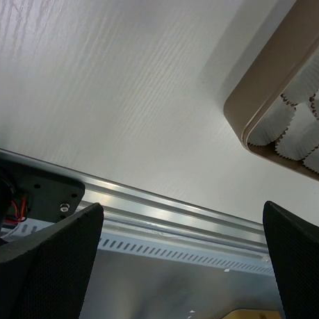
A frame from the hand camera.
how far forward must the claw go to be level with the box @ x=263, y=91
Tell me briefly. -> The gripper's remaining advance to be level with the box @ x=263, y=91 is 12.6 cm.
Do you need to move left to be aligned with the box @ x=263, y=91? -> No.
